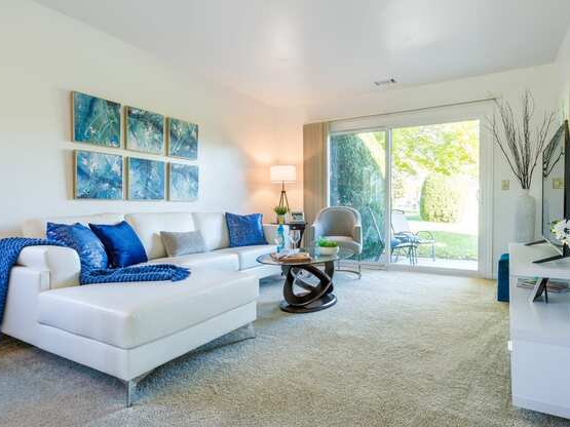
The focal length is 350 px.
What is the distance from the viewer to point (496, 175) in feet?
13.8

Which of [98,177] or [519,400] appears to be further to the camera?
[98,177]

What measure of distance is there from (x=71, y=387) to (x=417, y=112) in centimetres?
460

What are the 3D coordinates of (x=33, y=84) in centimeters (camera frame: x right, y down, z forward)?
(-195, -100, 280)

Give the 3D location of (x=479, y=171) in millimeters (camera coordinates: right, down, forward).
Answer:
(2419, -517, 4346)

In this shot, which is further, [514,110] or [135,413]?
[514,110]

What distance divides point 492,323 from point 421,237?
7.69ft

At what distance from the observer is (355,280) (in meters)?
4.19

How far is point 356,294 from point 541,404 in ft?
7.02

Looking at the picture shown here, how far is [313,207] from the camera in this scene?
544cm

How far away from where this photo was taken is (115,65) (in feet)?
11.2

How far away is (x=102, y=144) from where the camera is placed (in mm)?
3258

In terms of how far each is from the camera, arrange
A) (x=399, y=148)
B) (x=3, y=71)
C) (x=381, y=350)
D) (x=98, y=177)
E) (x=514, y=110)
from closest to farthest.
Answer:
(x=381, y=350) < (x=3, y=71) < (x=98, y=177) < (x=514, y=110) < (x=399, y=148)

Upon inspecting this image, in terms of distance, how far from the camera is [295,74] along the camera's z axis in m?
4.26

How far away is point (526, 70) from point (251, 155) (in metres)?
3.58

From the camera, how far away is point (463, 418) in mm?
1488

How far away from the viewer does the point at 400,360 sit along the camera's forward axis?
2044 millimetres

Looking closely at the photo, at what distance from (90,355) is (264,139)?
4257mm

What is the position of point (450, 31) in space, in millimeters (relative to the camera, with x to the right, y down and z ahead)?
(1482, -1631, 3131)

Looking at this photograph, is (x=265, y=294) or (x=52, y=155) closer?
(x=52, y=155)

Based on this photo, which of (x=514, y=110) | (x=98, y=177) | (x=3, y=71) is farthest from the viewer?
(x=514, y=110)

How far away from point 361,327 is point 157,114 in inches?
116

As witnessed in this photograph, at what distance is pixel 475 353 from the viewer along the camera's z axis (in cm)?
212
